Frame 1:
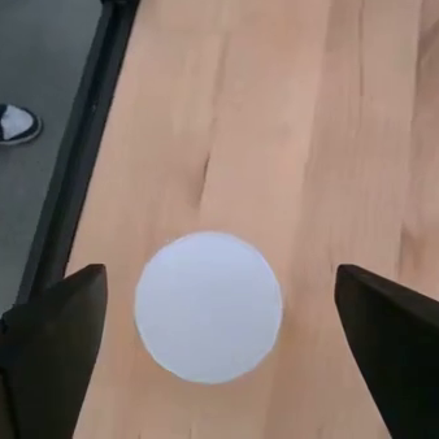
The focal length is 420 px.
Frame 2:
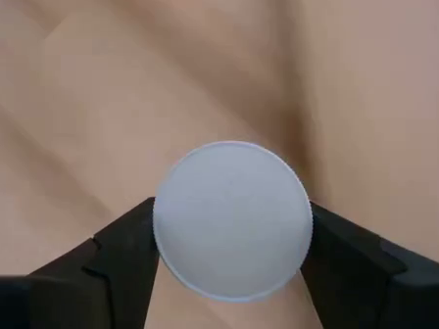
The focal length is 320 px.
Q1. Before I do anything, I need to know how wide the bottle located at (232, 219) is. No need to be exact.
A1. Approx. 5 cm

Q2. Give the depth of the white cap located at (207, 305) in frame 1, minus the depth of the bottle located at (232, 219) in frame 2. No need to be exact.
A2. 4 cm

